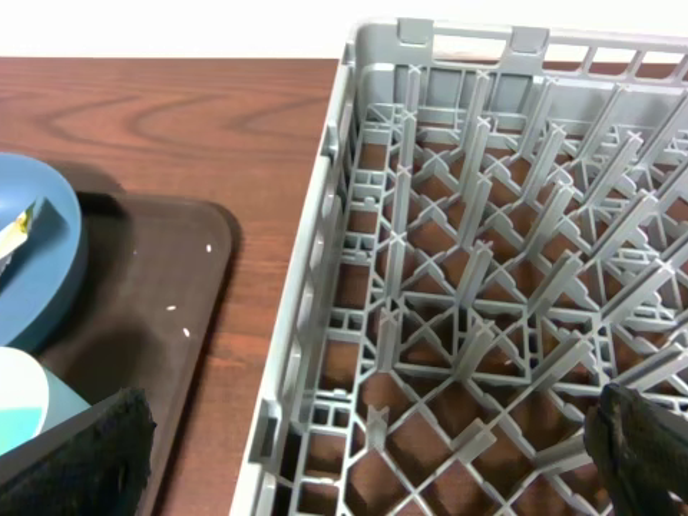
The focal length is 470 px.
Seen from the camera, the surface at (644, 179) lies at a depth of 401mm.
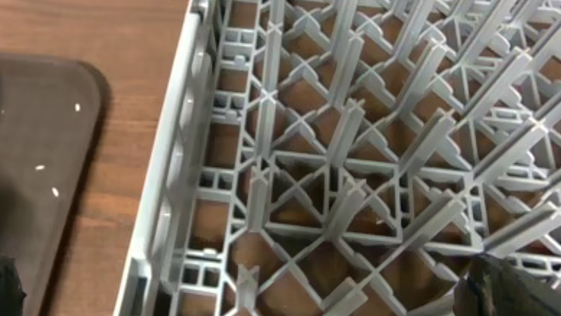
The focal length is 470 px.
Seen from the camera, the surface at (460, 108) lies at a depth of 378mm.
